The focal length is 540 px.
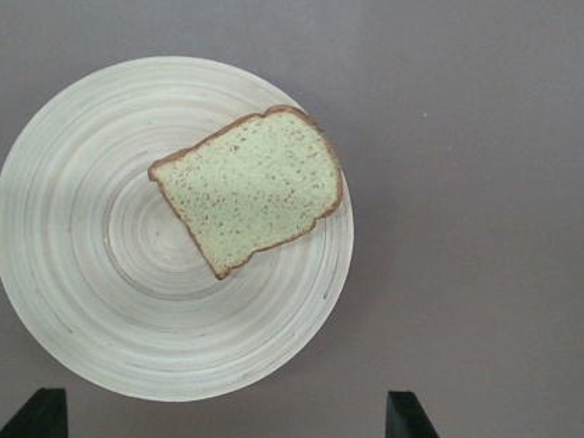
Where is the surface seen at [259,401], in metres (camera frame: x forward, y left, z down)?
(0.539, 0.032, 0.179)

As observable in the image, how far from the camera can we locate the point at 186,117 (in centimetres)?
44.7

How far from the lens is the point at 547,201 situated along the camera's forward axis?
1.739 ft

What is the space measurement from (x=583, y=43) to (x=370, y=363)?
36.2 cm

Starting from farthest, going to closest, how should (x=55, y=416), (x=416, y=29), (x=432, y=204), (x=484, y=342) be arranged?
(x=484, y=342), (x=432, y=204), (x=416, y=29), (x=55, y=416)

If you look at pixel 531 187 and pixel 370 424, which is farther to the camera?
pixel 370 424

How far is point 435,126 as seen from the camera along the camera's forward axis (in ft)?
1.640

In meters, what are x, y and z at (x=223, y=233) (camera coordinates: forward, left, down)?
(0.463, 0.059, 0.012)

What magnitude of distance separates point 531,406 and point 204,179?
1.359ft

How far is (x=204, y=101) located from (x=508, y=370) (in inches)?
15.91

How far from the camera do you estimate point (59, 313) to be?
466 millimetres

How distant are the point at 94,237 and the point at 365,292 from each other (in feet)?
0.846

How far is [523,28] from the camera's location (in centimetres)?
49.1

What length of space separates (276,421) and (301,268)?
17.1cm

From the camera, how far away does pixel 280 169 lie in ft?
1.444

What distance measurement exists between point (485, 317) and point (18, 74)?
0.488 metres

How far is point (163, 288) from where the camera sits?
1.616 feet

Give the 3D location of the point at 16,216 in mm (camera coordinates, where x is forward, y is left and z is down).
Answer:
(435, 229, -2)

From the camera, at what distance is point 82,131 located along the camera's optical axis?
0.432m

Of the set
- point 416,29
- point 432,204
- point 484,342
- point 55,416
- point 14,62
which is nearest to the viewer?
point 55,416

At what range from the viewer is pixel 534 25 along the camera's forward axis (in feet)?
1.614

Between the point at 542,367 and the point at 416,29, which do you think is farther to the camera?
the point at 542,367

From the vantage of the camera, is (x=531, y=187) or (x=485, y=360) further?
(x=485, y=360)
